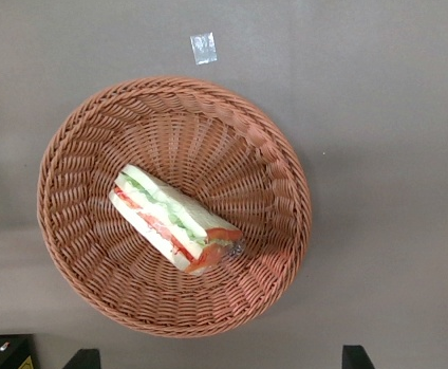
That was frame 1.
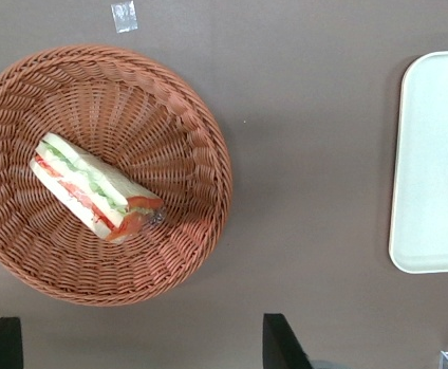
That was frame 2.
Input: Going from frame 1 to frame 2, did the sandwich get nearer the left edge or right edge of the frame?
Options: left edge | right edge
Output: left edge
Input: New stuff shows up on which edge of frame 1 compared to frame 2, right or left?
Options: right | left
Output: left
